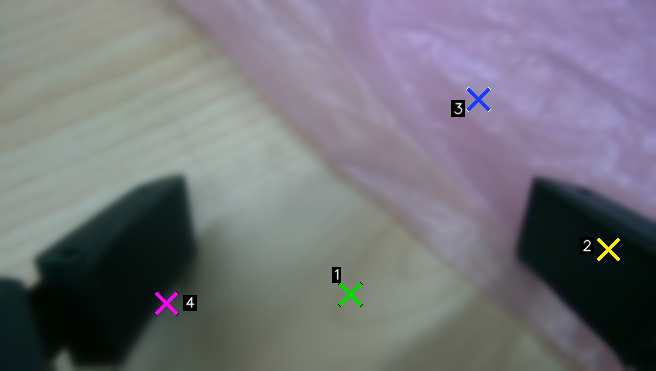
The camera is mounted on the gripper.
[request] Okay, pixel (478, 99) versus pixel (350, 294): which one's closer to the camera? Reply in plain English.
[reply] Comparing pixel (478, 99) with pixel (350, 294), the nearer to the camera is pixel (350, 294).
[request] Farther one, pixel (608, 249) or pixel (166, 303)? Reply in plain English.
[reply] Given pixel (608, 249) and pixel (166, 303), the farther one from the lens is pixel (166, 303).
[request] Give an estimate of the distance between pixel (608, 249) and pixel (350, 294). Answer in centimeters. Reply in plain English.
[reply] From pixel (608, 249) to pixel (350, 294) it is 5.9 cm.
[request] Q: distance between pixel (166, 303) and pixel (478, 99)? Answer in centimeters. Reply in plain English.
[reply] As the crow flies, pixel (166, 303) to pixel (478, 99) is 12.0 cm.
